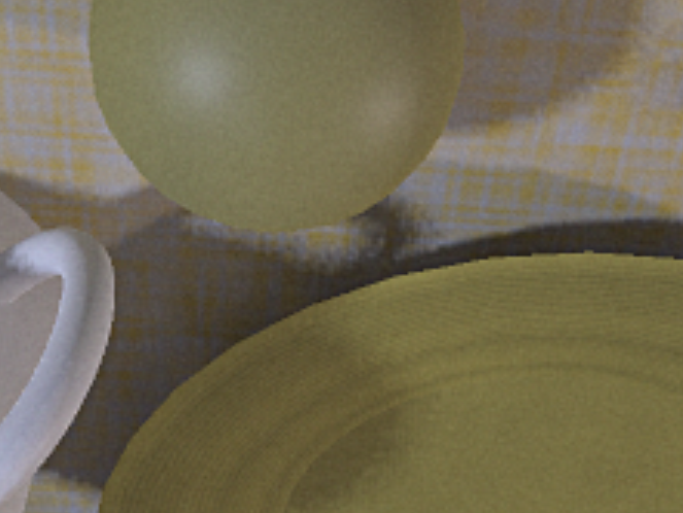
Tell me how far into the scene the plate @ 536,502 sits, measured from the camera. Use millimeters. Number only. 329
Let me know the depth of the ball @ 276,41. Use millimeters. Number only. 169
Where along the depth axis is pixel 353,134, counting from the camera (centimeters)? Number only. 17.8
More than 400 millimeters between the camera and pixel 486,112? nope
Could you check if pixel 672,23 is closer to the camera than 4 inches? nope
